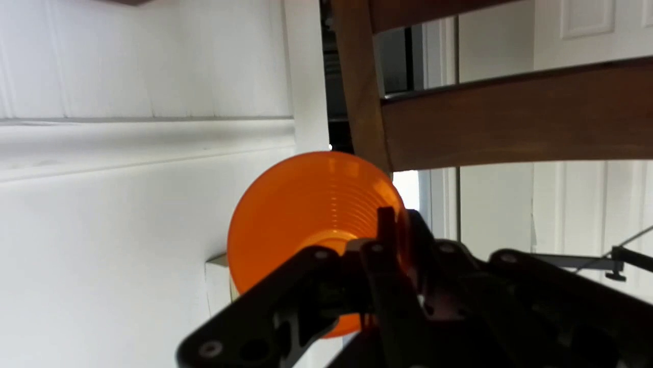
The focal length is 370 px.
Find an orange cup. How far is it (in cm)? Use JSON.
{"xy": [309, 203], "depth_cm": 19.1}
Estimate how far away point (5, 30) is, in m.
0.32
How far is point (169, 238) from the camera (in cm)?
47.9
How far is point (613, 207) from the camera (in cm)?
124.2
